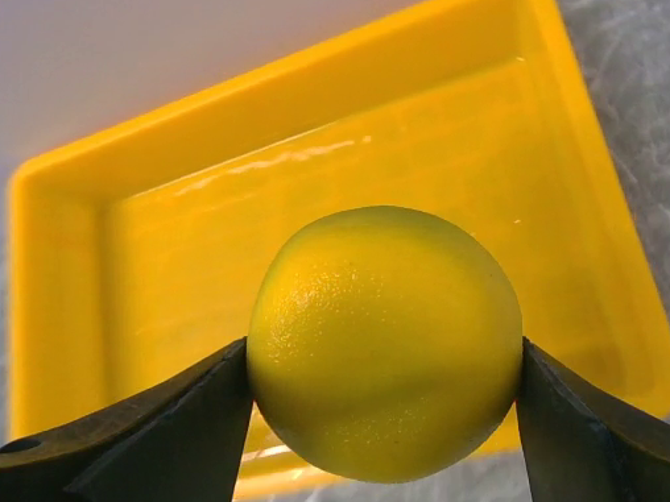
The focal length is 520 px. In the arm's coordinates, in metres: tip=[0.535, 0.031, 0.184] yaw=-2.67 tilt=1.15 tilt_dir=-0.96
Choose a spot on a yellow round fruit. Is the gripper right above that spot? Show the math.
Yellow round fruit: at (385, 332)
Going straight down, the gripper lands at: (383, 355)
Error right in the picture ≈ 0.011 m
Error up in the picture ≈ 0.001 m
Picture right, in the arm's axes = (cos(yaw), sin(yaw)) = (cos(-2.67), sin(-2.67)) = (-0.891, -0.454)
Picture up, in the arm's axes = (-sin(yaw), cos(yaw)) = (0.454, -0.891)
Move = error right × picture right + error up × picture up = 0.011 × (-0.891, -0.454) + 0.001 × (0.454, -0.891) = (-0.009, -0.006) m
Goal = tip + move = (0.535, 0.031) + (-0.009, -0.006) = (0.526, 0.025) m
Distance to move = √((-0.009)² + (-0.006)²) = 0.011 m
Lined up (within 0.02 m)? 0.011 < 0.02, so yes
